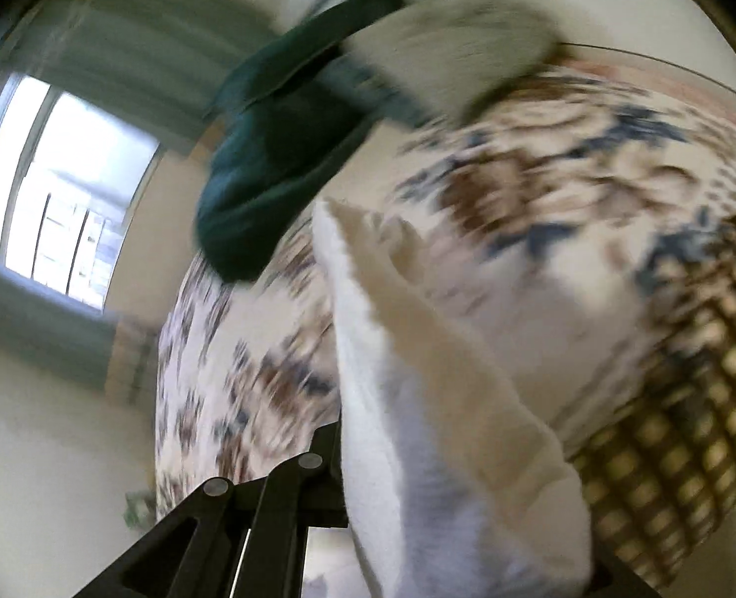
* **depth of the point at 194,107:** 4.6 ft
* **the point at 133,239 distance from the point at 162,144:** 3.0 ft
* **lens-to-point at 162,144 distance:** 4.8 ft
